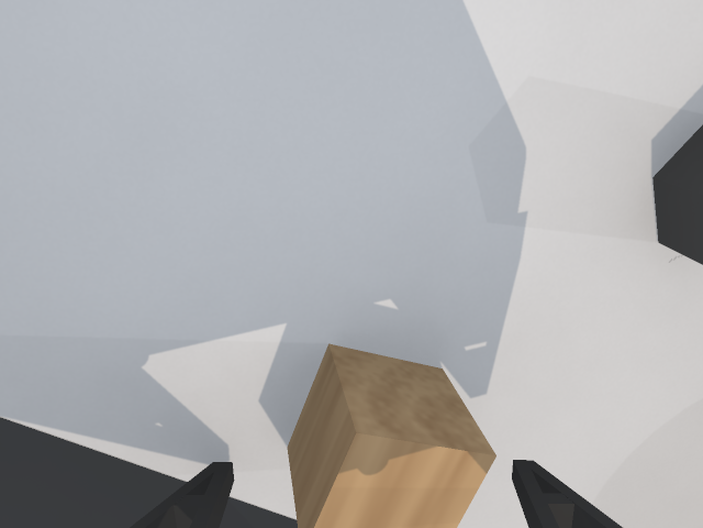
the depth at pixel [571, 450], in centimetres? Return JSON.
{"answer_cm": 13.1}
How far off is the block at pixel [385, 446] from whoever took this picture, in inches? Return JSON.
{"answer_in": 3.3}
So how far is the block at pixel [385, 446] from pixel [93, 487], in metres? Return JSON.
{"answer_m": 0.458}
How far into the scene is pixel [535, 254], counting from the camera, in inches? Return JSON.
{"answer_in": 4.2}
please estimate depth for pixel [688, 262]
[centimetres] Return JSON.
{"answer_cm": 11.5}
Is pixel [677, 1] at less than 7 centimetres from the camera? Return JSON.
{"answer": false}
